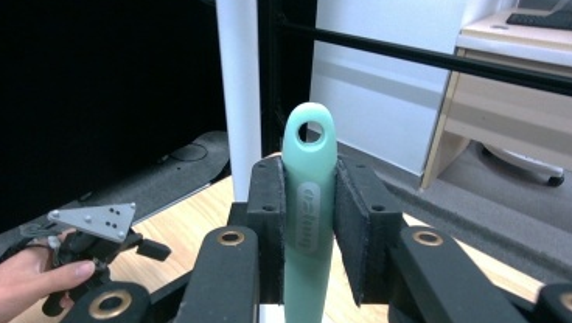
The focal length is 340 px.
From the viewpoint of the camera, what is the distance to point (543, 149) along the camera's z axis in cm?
126.5

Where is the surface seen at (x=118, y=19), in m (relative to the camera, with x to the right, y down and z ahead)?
(-0.619, -0.527, 1.233)

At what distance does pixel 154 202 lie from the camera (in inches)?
60.02

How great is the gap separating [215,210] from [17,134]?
0.978 m

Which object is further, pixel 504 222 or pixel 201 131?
pixel 201 131

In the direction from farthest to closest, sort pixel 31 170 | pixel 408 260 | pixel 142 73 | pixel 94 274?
pixel 142 73, pixel 31 170, pixel 94 274, pixel 408 260

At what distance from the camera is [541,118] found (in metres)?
1.230

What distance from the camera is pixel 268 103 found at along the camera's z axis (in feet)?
5.414

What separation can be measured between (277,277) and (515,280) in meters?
0.537

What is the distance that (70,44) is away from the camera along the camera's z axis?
1145mm

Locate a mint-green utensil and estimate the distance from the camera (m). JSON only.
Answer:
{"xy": [308, 210], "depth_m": 0.108}

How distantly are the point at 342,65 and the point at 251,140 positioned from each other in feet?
5.130

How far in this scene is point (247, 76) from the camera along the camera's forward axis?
0.169m

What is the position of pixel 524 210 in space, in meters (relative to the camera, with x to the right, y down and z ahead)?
(1.093, 0.224, 1.557)

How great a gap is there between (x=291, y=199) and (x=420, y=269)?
2.09 inches

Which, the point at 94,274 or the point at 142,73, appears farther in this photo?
the point at 142,73

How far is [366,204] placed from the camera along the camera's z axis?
7.8 cm

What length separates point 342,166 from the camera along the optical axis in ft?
0.342
